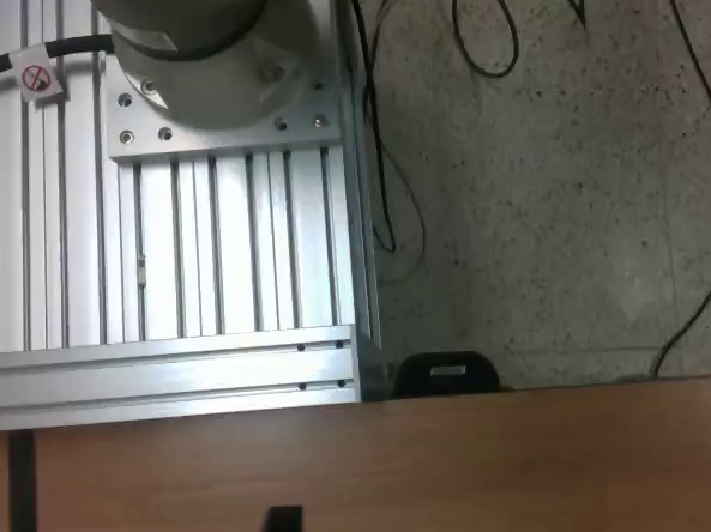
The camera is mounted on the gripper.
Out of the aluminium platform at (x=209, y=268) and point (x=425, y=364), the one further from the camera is point (x=425, y=364).
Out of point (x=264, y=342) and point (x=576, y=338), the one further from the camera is point (x=576, y=338).
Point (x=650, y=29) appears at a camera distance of 1.62 metres.
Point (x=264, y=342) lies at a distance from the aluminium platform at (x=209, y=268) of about 0.08 metres.
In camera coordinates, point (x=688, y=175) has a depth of 1.57 metres.
